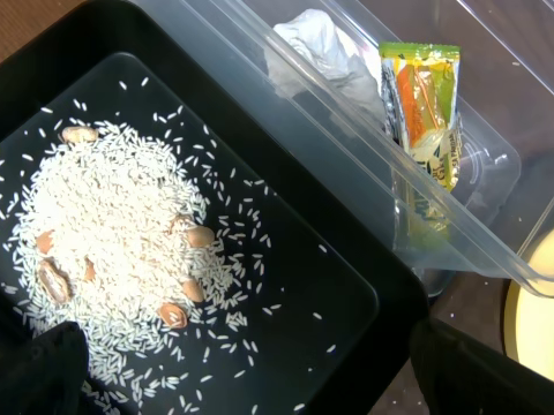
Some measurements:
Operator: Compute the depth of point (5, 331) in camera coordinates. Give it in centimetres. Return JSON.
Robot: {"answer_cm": 19.5}
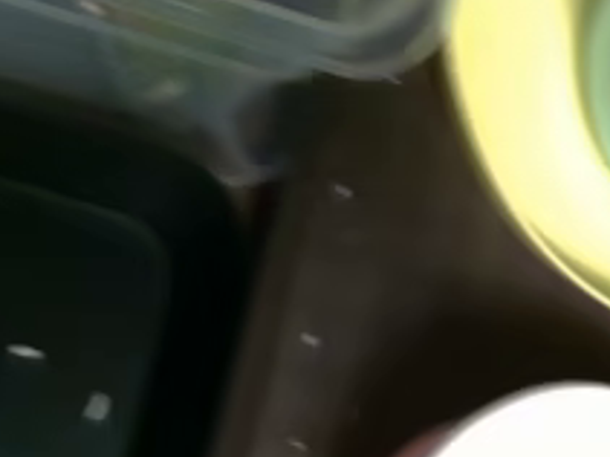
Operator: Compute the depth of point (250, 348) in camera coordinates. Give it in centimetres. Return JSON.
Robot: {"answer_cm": 25.0}
